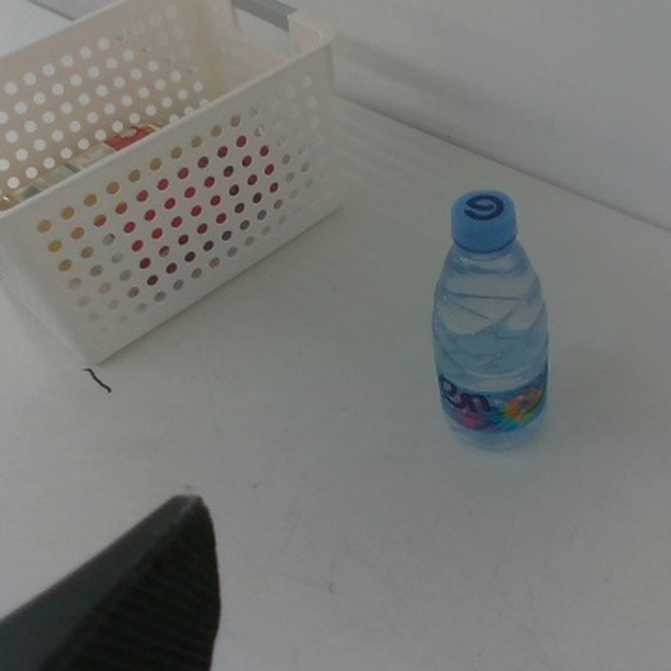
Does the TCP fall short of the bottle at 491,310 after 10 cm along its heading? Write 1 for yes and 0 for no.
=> 1
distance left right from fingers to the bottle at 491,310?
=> Right 24 mm.
